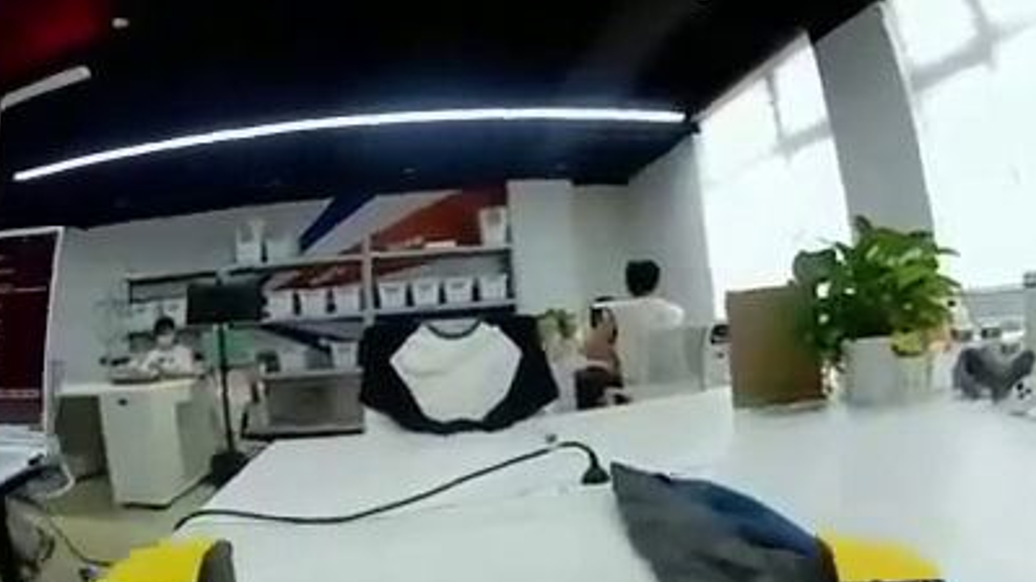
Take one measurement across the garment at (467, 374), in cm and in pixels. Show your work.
Physical span: about 45.7 cm
Edge pixels: (361, 379), (547, 371)
Span in the image = sqrt((547 - 361)^2 + (379 - 371)^2) = 186 px
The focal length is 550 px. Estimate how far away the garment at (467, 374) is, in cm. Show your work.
Depth = focal length * physical span / span in the image = 550 * 45.7 / 186 = 135.1 cm
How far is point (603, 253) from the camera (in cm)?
571.9
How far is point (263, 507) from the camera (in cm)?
63.2
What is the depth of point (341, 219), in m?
5.377
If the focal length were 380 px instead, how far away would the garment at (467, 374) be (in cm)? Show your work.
Depth = focal length * physical span / span in the image = 380 * 45.7 / 186 = 93.4 cm
